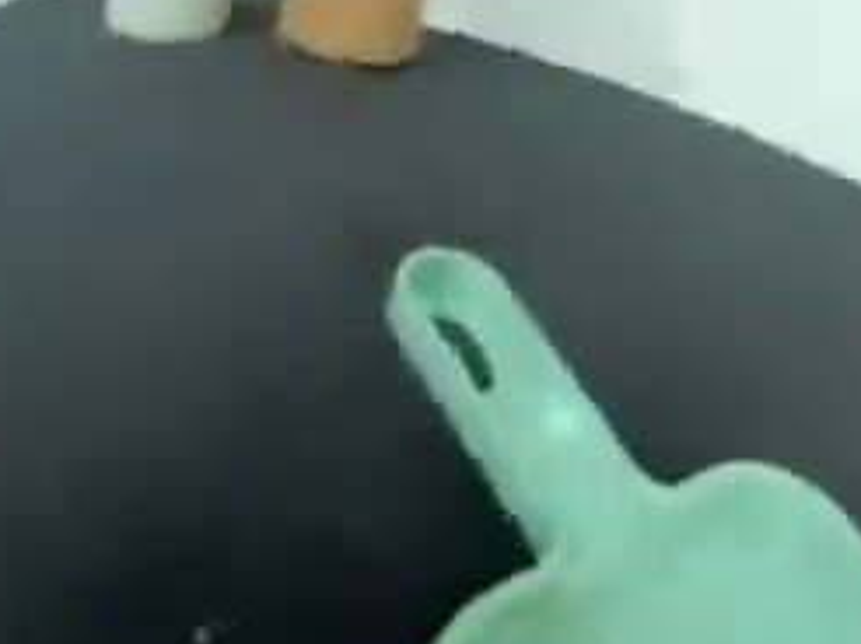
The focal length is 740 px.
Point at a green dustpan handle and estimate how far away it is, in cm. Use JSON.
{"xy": [558, 470], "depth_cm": 15.0}
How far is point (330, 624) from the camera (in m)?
0.144
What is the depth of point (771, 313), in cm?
29.7
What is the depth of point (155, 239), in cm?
23.1
